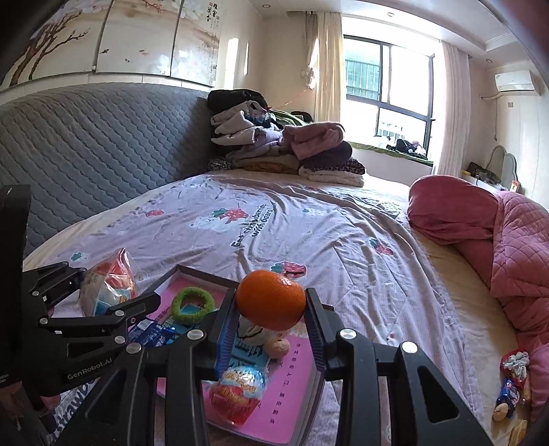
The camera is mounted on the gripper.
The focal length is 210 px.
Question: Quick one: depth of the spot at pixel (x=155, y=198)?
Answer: 73.4 cm.

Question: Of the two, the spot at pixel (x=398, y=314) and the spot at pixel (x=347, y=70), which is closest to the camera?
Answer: The spot at pixel (x=398, y=314).

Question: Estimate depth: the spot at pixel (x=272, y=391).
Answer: 20.9 cm.

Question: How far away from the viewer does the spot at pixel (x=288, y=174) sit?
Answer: 122.6 cm.

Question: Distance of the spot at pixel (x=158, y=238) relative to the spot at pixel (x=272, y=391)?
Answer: 46.5 cm.

